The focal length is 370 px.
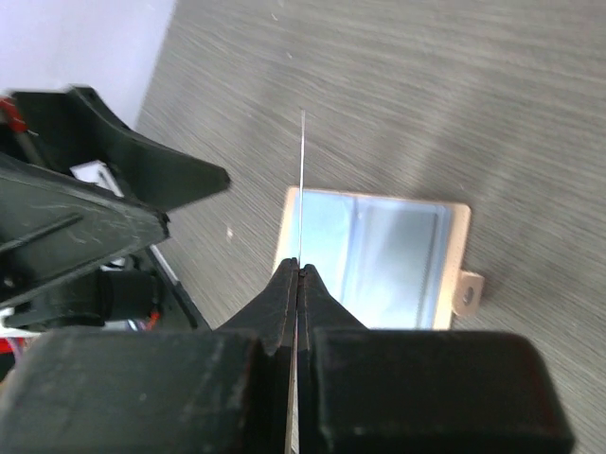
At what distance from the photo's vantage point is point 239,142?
0.396 m

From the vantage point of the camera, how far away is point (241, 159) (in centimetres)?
39.0

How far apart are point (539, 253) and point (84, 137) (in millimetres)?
288

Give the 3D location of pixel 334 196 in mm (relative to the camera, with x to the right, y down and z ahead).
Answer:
(25, -25, 302)

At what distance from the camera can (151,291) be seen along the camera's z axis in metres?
0.449

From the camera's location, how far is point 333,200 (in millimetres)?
302

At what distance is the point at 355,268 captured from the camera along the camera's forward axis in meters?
0.283

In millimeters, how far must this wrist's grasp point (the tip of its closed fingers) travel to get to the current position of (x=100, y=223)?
85

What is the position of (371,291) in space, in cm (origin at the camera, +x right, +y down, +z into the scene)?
(4.9, 4.8, 27.1)

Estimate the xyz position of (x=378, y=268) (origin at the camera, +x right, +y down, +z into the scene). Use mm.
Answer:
(54, 30, 270)

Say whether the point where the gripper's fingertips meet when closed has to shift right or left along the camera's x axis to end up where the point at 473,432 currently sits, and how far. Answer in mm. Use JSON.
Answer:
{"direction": "right", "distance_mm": 16}

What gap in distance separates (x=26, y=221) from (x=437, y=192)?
22.6 centimetres

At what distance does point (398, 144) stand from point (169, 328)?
335mm

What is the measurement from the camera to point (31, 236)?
0.509 feet

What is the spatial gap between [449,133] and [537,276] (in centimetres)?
10.3

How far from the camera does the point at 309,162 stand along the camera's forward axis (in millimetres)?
325

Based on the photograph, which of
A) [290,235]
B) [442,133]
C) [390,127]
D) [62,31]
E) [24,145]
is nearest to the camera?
[24,145]

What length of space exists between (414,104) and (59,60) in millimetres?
541

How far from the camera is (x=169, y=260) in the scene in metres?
0.471

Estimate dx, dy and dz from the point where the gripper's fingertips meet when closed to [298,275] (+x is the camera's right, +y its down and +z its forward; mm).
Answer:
(1, -1, -23)

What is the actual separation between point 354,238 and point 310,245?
0.046m

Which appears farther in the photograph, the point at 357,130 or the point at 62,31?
the point at 62,31

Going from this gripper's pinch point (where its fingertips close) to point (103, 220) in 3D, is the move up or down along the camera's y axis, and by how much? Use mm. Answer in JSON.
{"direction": "up", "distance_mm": 20}

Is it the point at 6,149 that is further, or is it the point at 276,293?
the point at 6,149

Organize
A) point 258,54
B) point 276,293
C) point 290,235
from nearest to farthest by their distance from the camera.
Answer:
point 276,293, point 290,235, point 258,54

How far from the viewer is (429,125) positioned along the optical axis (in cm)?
25.4

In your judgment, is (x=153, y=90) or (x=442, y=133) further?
(x=153, y=90)
